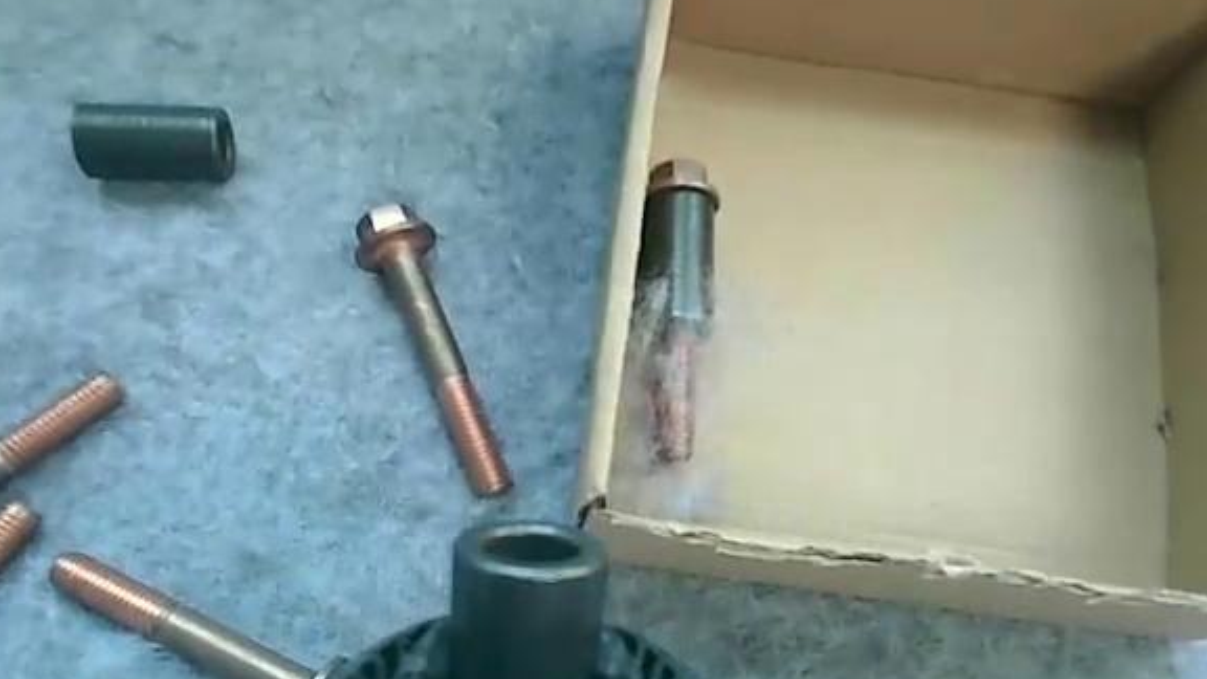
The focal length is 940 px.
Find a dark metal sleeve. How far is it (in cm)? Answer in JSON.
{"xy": [122, 139], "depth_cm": 23.0}
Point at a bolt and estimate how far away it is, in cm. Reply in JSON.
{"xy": [399, 237], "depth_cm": 22.8}
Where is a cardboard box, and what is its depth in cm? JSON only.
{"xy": [960, 156], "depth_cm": 26.1}
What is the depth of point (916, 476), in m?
0.23
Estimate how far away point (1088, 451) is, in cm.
23.9
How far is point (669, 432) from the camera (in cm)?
22.0
